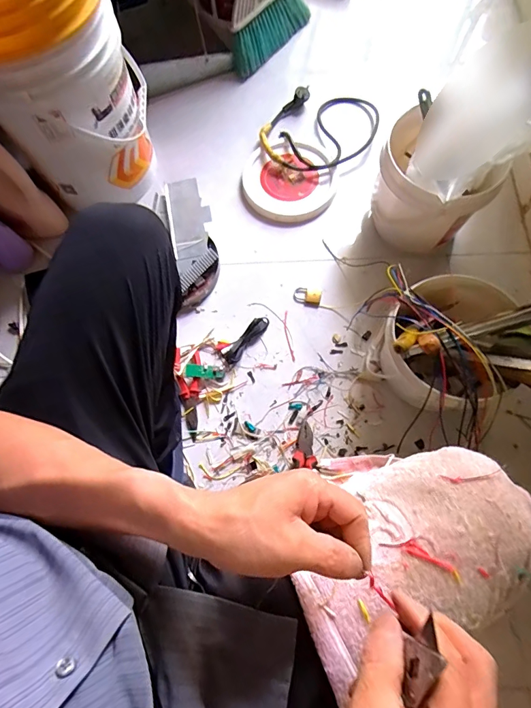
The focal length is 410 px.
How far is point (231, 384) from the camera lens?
0.830 metres

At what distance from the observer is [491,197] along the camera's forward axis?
737 millimetres

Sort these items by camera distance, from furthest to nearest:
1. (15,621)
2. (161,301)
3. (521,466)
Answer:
(521,466) > (161,301) > (15,621)

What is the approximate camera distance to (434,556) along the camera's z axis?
1.097ft

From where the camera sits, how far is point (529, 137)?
678 mm

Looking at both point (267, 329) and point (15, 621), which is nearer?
point (15, 621)

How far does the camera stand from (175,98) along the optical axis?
42.10 inches

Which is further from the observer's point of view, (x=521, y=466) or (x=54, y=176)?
(x=54, y=176)

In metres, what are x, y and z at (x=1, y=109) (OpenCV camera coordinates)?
(-0.447, -0.413, 0.686)

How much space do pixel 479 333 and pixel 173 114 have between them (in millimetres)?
923

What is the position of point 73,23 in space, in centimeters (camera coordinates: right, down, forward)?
(-29.0, -50.0, 61.3)

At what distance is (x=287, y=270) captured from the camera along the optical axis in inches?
35.82

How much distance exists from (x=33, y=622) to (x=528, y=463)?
0.799 meters

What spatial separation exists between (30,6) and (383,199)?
0.661 m

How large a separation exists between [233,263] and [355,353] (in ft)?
1.109

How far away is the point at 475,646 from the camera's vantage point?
249mm

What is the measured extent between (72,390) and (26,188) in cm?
59.2

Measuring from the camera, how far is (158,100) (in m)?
1.053

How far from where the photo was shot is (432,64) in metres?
1.632

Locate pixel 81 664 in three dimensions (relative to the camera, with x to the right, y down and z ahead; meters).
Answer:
(-0.110, 0.186, 0.243)

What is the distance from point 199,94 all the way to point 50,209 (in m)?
0.529

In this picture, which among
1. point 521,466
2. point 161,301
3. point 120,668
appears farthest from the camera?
point 521,466

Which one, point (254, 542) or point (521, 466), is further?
point (521, 466)
